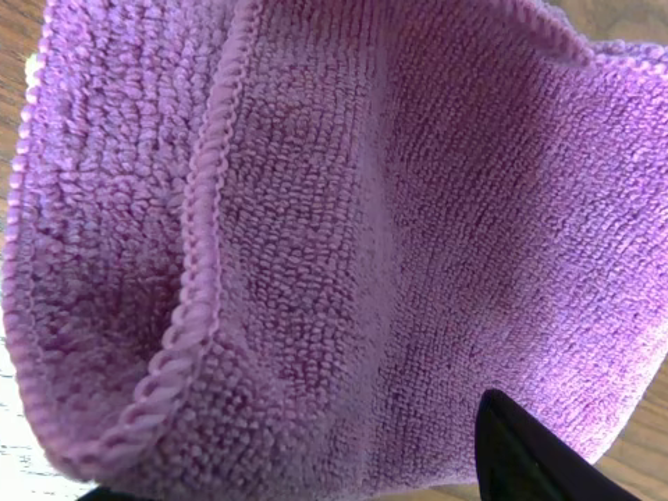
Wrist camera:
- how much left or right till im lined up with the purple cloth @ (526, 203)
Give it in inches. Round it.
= 2 to the right
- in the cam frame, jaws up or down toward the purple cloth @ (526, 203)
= up
